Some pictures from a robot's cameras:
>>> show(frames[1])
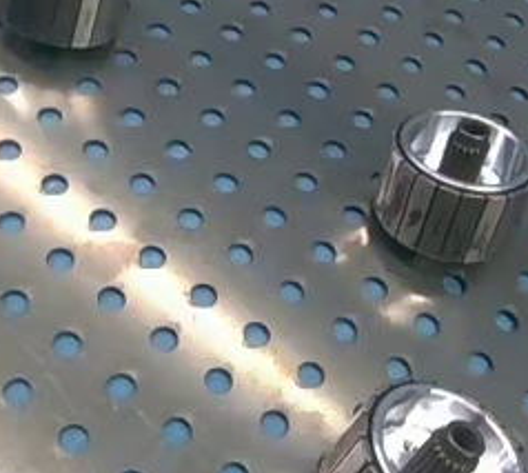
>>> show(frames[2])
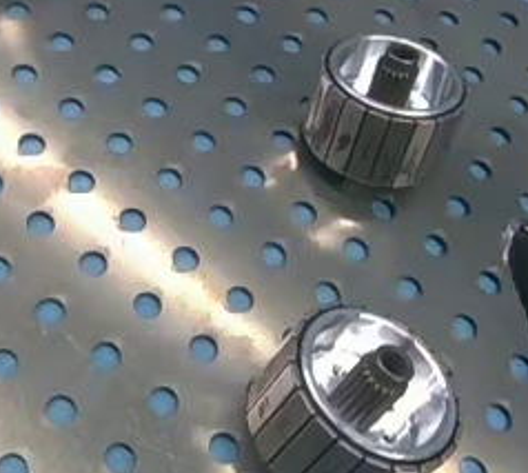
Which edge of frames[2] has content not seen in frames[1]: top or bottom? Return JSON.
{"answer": "bottom"}
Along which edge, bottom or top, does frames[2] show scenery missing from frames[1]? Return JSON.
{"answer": "bottom"}
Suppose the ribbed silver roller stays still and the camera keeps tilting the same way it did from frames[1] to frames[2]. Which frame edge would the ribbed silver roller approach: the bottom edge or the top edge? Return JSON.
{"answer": "the top edge"}
